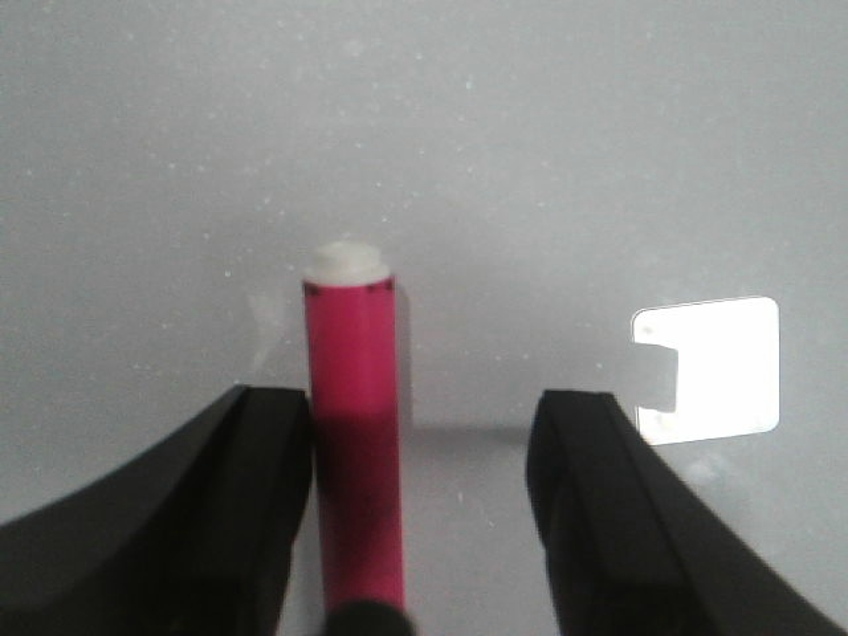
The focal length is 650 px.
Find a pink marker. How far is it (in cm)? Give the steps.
Position in the image: (349, 285)
Opposite edges: (315, 426), (396, 423)
Size in the image = √((396 − 315)² + (426 − 423)²) = 81 px
True size ≈ 1.4 cm
Distance from the camera = focal length × true size ÷ size in the image = 650 × 1.4 ÷ 81 = 11.2 cm
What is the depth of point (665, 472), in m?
0.091
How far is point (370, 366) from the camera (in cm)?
10.6
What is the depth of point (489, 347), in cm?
12.2
